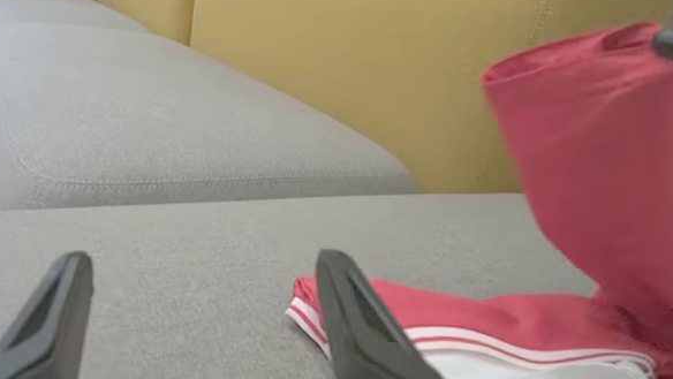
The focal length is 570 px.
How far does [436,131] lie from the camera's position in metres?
0.85

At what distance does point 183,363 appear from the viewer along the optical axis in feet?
0.81

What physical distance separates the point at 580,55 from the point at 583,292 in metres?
0.20

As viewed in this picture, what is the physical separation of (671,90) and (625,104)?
0.02 meters

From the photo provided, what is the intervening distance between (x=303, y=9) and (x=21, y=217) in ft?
2.85

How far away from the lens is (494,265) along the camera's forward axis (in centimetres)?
43.1

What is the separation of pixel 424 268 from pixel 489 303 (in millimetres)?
59

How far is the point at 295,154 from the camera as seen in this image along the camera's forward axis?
2.341 ft

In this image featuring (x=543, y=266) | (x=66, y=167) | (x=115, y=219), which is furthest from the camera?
(x=66, y=167)

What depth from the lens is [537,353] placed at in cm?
30.0

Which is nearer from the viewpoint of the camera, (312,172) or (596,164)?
(596,164)

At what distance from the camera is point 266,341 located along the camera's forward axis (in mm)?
278

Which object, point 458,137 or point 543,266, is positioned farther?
point 458,137

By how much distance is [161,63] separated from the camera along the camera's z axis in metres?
1.03

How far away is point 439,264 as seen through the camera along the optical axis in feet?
1.34

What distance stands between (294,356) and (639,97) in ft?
0.61

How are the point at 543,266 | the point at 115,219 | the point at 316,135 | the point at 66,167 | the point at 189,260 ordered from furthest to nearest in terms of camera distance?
the point at 316,135
the point at 66,167
the point at 543,266
the point at 115,219
the point at 189,260

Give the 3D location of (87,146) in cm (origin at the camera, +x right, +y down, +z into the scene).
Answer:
(-27.3, -4.9, 58.3)

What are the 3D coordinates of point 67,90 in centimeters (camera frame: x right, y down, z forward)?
(-37.1, -14.2, 73.3)

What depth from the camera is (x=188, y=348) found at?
0.26 meters

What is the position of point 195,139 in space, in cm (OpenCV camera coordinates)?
(-16.8, -6.1, 66.1)

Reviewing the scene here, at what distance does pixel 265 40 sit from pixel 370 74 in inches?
14.67

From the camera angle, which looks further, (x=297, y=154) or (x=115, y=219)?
(x=297, y=154)
